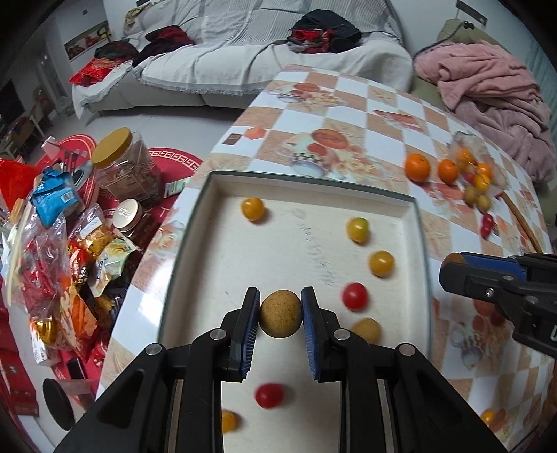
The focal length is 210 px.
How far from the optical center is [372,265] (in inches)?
6.89

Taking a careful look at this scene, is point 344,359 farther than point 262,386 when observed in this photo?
No

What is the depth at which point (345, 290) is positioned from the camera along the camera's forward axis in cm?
16.1

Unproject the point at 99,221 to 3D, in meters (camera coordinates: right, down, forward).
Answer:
(-0.388, -0.035, 0.339)

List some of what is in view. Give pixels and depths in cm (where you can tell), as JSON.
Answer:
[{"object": "sofa", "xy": [243, 62], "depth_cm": 69.6}, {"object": "pink blanket", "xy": [487, 87]}, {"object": "white tray", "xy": [416, 223], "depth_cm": 18.0}, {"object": "round tan fruit", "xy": [280, 314], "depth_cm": 10.4}]

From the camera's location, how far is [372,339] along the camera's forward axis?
0.448ft

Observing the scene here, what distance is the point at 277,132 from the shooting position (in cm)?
27.2

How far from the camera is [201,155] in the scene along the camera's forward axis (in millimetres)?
1027

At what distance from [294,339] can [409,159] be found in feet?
0.807

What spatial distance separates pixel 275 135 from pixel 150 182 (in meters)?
0.325

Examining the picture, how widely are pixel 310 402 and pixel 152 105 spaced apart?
1679 mm

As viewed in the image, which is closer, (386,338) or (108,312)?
(386,338)

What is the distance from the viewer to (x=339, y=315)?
0.165 meters

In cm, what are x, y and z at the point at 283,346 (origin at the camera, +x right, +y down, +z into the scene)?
(0.2, 8.5, 15.4)

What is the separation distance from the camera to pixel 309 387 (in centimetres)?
13.8

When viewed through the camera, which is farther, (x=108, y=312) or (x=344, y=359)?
(x=108, y=312)

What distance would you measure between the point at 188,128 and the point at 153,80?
1.372ft

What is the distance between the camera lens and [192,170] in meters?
0.494
